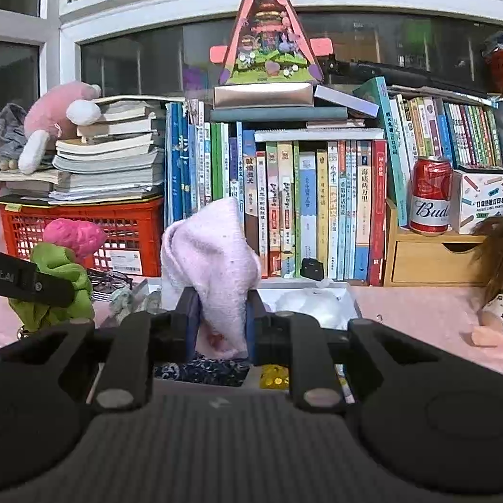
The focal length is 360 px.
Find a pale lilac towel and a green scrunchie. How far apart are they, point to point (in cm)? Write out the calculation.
Pale lilac towel: at (206, 253), depth ≈ 13.6 cm
Green scrunchie: at (55, 260), depth ≈ 21.6 cm
Offset across the image ≈ 10.4 cm
Depth offset = 21.6 − 13.6 = 8.0 cm
Total distance = √(offset across the image² + depth offset²) = √(10.4² + 8.0²) = 13.1 cm
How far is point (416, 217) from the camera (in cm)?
48.4
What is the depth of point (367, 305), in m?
0.468
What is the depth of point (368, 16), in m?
0.648
